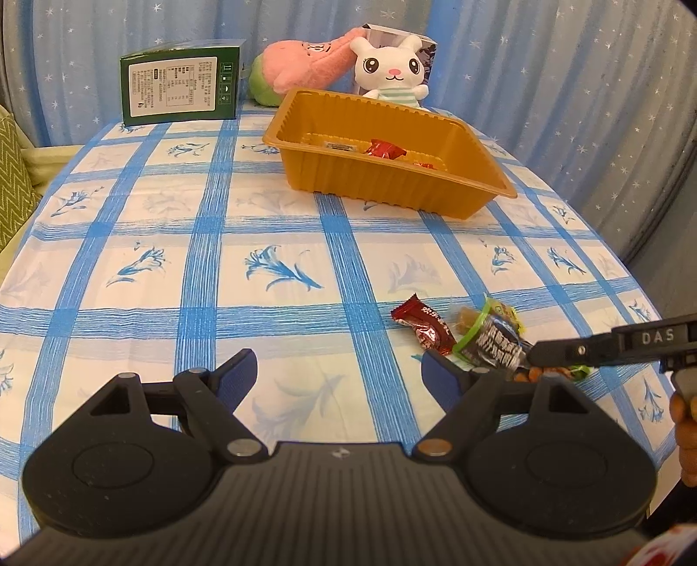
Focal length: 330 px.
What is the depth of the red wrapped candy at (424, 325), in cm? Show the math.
Physical size ~ 5.1 cm
Edges: (402, 303), (452, 351)
Size in the image = sqrt((452 - 402)**2 + (351 - 303)**2) = 69 px
Depth = focal length * physical size / size in the image = 330 * 5.1 / 69 = 24.4 cm
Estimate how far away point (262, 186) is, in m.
0.341
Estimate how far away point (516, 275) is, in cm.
31.2
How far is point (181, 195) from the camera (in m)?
0.308
